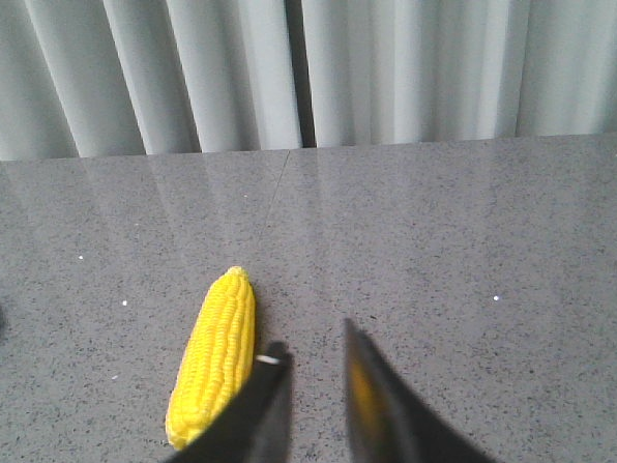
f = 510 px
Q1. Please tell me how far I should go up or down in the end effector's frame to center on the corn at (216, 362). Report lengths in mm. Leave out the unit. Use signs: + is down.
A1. 128

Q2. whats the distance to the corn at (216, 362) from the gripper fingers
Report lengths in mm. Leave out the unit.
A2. 241

